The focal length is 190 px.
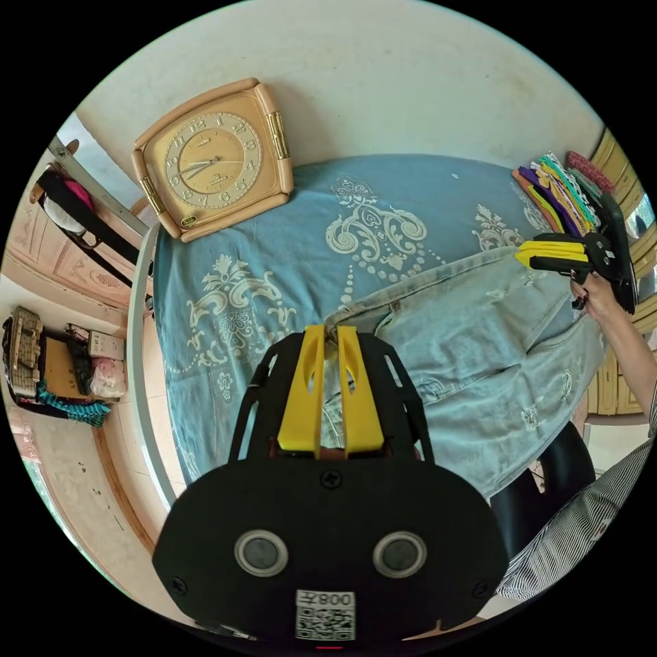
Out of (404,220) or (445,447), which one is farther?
(404,220)

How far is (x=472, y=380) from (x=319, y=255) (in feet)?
1.254

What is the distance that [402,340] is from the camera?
319 millimetres

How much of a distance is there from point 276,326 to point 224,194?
1.192ft

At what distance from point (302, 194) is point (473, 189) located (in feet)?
1.707

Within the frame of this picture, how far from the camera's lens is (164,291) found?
378 mm

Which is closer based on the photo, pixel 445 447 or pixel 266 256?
pixel 445 447

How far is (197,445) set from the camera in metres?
0.307

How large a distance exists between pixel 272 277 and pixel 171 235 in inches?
13.24

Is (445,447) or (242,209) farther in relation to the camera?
(242,209)

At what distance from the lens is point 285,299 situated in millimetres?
359

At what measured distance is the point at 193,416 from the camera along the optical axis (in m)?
0.320

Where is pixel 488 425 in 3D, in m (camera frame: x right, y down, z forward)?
(0.309, 0.180, 0.273)

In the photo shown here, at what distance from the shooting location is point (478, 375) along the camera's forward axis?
289mm

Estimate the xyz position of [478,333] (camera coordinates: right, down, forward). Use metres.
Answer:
(0.289, 0.001, 0.311)

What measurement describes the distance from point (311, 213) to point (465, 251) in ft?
1.201

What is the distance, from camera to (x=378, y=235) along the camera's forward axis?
1.224 ft

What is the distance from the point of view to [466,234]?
36.3cm

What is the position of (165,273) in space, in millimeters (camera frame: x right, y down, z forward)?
(-441, -160, 384)

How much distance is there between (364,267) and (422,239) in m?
0.155

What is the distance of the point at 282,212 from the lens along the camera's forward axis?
39.9 cm
